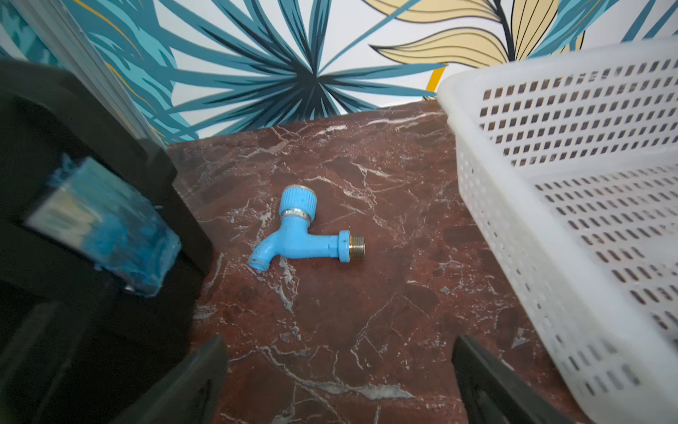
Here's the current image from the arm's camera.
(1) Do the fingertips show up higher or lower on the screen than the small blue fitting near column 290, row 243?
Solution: Lower
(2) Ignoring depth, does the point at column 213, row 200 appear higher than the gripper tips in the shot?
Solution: Yes
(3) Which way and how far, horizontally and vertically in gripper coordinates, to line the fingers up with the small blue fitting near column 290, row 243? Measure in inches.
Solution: Left: 1.7 inches; down: 1.5 inches
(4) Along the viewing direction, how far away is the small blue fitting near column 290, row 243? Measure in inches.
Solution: 8.7 inches
